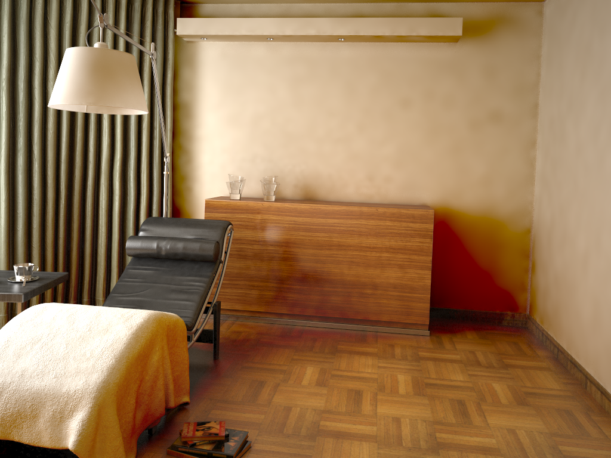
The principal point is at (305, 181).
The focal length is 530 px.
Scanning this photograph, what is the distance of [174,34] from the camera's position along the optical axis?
13.7 feet

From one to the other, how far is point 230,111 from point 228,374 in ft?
7.13

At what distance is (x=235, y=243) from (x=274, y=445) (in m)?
1.86

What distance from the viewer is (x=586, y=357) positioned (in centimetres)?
294

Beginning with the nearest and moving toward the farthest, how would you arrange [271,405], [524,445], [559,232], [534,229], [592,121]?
[524,445] < [271,405] < [592,121] < [559,232] < [534,229]

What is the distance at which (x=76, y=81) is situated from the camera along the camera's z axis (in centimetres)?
234

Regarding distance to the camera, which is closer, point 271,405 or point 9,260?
point 271,405

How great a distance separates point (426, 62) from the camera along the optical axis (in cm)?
411

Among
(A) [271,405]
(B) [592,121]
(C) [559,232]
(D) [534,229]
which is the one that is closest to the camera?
(A) [271,405]

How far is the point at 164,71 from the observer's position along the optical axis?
13.7ft

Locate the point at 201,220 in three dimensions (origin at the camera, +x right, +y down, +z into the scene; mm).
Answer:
(-671, 255, 3417)

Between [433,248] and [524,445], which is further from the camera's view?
[433,248]

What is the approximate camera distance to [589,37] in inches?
122

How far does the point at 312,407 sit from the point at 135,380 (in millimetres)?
924

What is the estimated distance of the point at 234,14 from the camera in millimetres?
4309

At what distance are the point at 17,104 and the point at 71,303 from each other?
1.46m

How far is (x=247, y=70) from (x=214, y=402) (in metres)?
2.64

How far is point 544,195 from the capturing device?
12.4 ft

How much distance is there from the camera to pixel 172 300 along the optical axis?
2964 millimetres

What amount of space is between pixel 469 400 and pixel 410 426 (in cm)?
47

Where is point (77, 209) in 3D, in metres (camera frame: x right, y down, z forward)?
(-1.65, 0.20, 3.83)

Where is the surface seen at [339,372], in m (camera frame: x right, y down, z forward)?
(0.20, 1.10, 3.02)

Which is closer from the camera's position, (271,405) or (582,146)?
(271,405)
